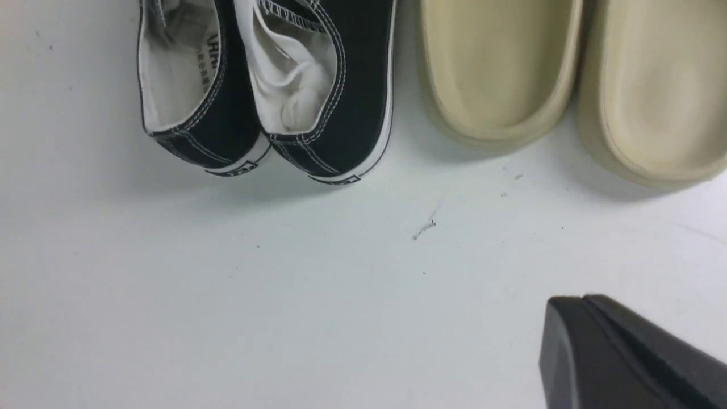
Q: Tell me if point (x=514, y=45) is beyond 50 centimetres from the camera.
A. Yes
B. No
A: B.
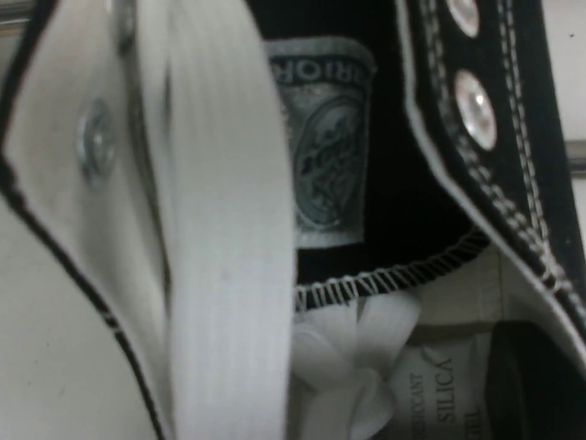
Q: Tell me if point (x=562, y=69) is beyond 9.2 centimetres from the camera.
A. No
B. Yes
A: B.
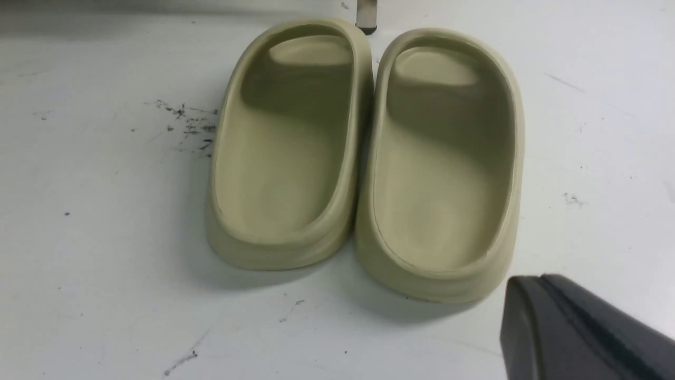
Q: Tell me if point (x=259, y=338) is beyond 50 centimetres from the camera.
A. No
B. Yes
A: A.
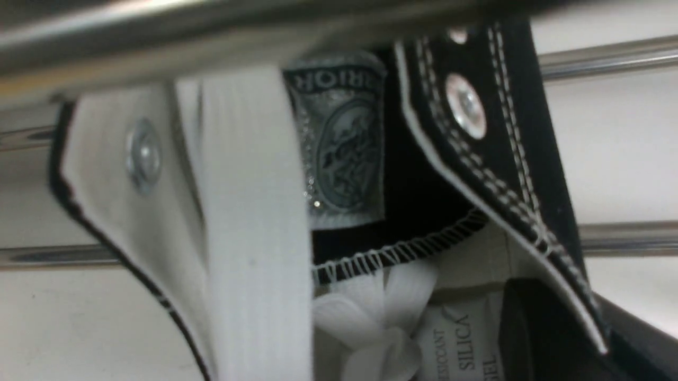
Q: Tell me if point (x=548, y=304) is beyond 5 centimetres from the camera.
A. Yes
B. No
A: A.
